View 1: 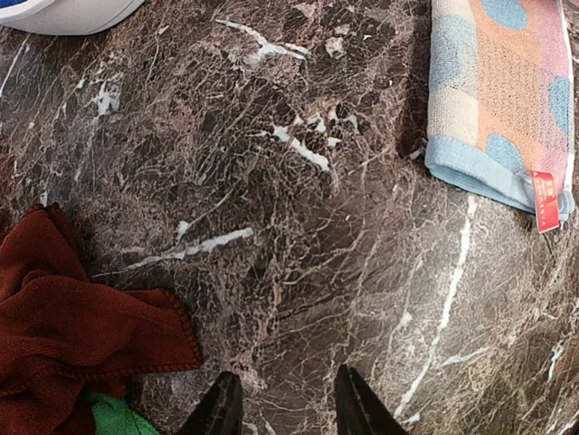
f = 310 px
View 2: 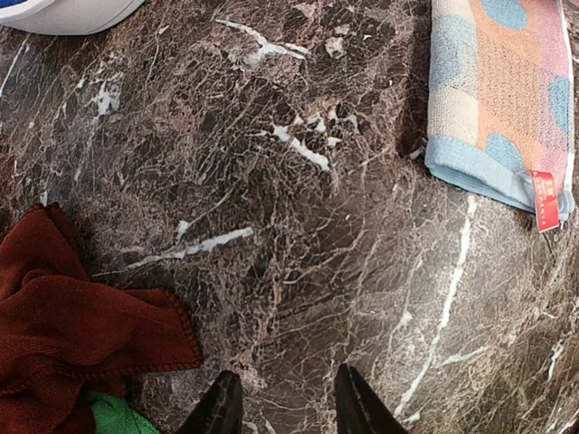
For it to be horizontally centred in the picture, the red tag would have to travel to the left.
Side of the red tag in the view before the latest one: right.
